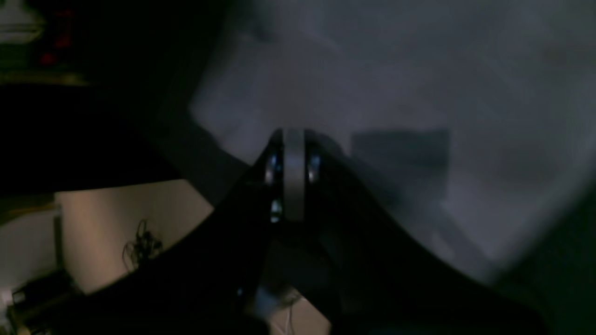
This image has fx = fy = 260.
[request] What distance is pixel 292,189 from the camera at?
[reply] 9.0cm
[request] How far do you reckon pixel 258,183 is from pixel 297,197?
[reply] 1.7cm
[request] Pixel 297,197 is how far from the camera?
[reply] 9.0cm
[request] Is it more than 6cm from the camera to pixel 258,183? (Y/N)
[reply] Y
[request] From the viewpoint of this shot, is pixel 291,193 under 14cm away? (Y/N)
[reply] Y
